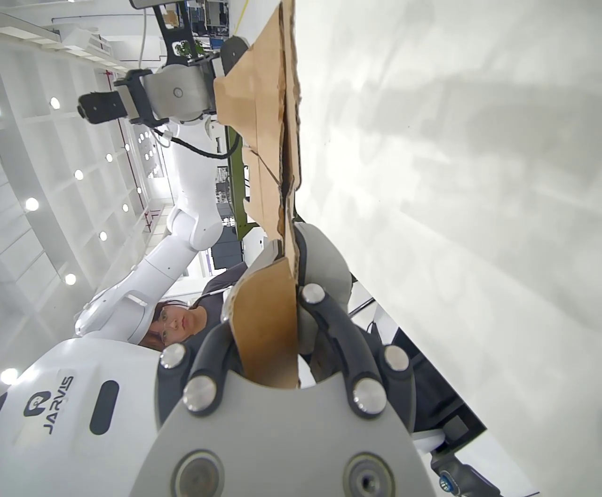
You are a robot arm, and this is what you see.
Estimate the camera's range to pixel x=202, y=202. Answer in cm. about 41.9 cm
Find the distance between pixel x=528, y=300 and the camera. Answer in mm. about 187 mm
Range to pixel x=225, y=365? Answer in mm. about 66 mm
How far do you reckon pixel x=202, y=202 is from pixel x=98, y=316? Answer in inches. about 12.8 in
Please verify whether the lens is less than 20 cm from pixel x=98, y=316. no
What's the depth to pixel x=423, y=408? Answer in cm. about 60.9 cm
